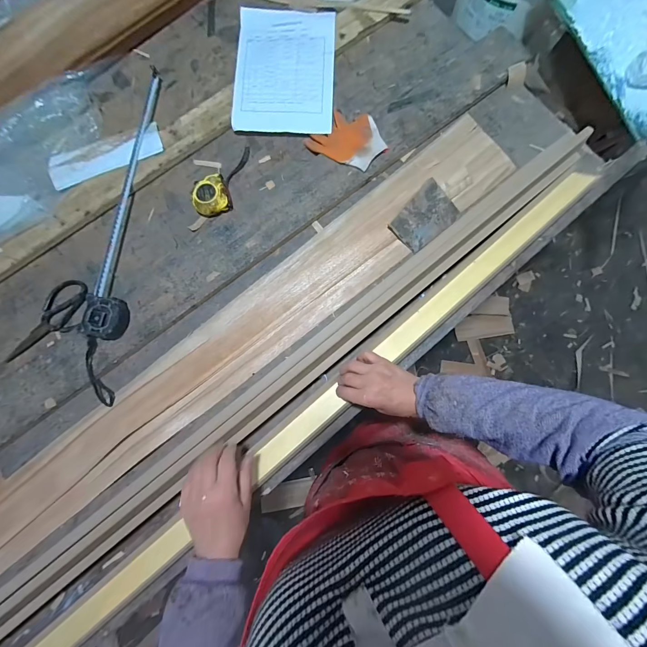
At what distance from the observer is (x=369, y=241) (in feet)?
1.98

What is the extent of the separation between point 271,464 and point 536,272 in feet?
5.27

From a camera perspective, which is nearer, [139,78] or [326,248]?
[326,248]

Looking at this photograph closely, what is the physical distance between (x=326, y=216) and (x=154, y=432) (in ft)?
1.76

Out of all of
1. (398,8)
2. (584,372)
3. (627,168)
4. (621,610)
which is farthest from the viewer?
(584,372)

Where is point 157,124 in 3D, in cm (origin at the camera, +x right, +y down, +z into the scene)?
(-35.9, -43.0, 64.6)

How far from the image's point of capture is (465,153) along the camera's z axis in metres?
0.63

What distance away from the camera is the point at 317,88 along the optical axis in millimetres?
650

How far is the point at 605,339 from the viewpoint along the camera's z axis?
1449 mm

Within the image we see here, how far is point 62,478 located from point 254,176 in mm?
699

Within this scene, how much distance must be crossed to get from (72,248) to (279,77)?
1.905 feet

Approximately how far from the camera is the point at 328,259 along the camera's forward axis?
59.4 cm

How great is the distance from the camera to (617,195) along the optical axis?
1.57m

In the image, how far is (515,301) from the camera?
58.44 inches

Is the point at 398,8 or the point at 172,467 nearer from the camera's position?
the point at 172,467

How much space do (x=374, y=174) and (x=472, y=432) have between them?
51.7 centimetres

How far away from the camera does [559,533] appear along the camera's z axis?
0.19m

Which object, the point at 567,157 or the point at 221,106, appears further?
the point at 221,106

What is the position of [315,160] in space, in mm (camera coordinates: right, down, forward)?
(-18, -343, 627)

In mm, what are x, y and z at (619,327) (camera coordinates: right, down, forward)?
(1453, 19, 1467)

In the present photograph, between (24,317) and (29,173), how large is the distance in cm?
32.7

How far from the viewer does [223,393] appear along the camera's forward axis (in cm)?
57.2

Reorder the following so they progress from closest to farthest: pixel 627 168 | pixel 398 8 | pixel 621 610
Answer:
pixel 621 610
pixel 627 168
pixel 398 8
